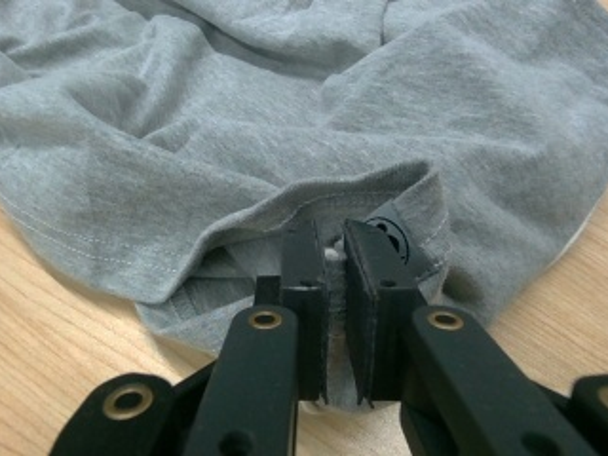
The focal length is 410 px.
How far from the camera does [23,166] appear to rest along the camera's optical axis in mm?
161

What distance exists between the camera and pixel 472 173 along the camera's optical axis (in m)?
0.135

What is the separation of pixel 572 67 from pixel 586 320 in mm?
116

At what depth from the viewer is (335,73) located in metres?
0.214

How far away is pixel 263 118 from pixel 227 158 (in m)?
0.043

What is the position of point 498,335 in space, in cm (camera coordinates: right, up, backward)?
(6.9, -3.8, -14.9)

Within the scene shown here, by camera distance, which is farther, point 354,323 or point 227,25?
point 227,25

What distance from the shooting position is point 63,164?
158 mm

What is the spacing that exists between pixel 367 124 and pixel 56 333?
150 millimetres

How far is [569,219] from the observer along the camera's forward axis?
15.2 centimetres

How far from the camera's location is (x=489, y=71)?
169 millimetres

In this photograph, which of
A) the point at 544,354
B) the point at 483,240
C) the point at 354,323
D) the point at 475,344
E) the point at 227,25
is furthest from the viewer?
the point at 227,25

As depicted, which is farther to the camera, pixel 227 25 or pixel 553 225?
pixel 227 25

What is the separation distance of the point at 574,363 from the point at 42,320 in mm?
192

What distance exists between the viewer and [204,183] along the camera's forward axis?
149 millimetres

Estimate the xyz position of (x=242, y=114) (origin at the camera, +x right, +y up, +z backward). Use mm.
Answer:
(-31, 56, -205)

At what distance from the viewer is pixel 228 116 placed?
0.205 metres
